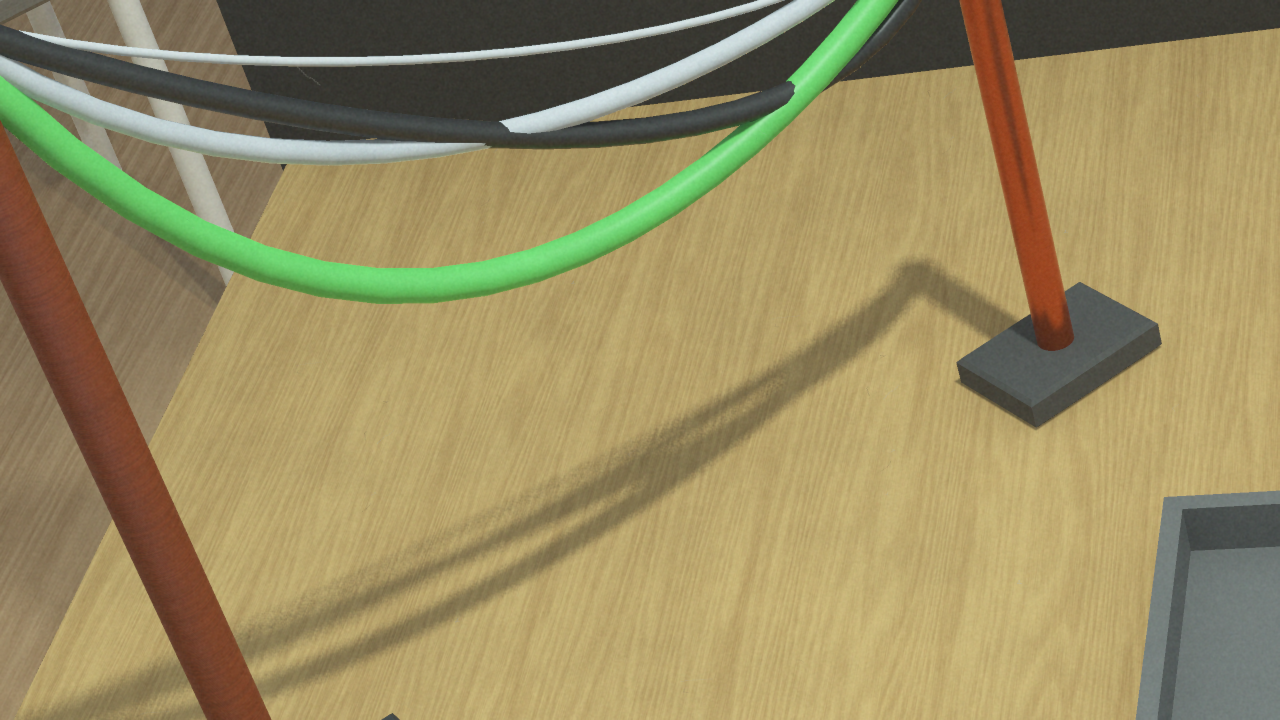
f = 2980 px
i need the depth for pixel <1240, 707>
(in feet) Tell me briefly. 3.6 feet or so.
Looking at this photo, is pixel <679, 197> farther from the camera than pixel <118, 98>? No
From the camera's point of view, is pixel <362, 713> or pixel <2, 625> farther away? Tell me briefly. Pixel <2, 625> lies farther out.
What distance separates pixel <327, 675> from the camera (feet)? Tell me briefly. 4.1 feet from the camera.
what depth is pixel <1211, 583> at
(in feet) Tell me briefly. The camera is 3.8 feet from pixel <1211, 583>.
